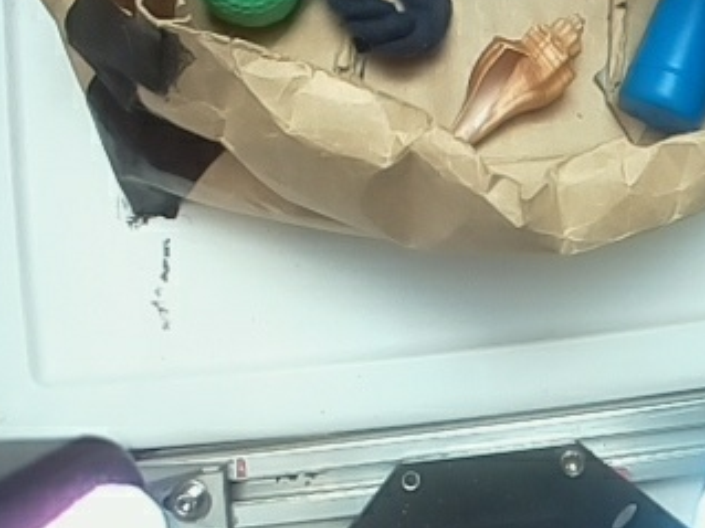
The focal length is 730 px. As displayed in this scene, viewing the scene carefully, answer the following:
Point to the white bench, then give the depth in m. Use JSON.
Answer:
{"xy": [401, 317], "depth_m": 0.290}

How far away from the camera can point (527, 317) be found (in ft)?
0.938

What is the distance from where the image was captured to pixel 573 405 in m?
0.284

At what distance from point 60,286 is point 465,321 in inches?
6.48

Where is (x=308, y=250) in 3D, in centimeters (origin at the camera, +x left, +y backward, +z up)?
(1.8, -29.5, 0.5)

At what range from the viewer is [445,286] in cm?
28.9

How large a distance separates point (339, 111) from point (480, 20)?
5.48 inches

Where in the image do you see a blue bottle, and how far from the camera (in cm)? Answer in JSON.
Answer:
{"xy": [692, 16], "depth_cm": 25.8}

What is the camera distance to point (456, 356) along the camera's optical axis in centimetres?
28.8

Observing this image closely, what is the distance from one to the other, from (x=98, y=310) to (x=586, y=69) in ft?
0.726

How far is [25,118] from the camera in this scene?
30.7 cm

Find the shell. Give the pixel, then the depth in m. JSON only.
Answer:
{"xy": [522, 78], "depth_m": 0.280}

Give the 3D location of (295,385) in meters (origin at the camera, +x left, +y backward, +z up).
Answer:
(0.023, -0.293, -0.048)

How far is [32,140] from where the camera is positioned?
30.6 cm

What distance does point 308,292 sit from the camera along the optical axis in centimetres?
29.4

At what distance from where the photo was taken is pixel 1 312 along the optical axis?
12.03 inches

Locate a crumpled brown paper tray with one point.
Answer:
(401, 157)

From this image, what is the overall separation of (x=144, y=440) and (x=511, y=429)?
0.477ft
